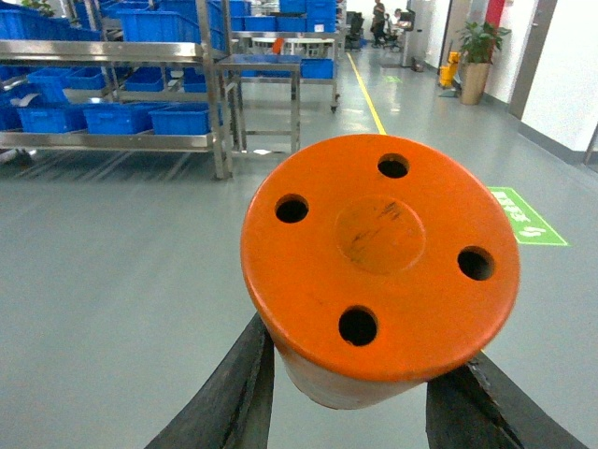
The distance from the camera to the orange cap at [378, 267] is 6.2 centimetres.
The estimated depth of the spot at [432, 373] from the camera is 6.3 centimetres.
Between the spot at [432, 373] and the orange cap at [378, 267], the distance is 2.0 centimetres.
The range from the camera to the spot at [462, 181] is 6.8 centimetres.
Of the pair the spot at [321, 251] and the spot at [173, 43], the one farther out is the spot at [173, 43].
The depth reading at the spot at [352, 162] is 7.0 centimetres.
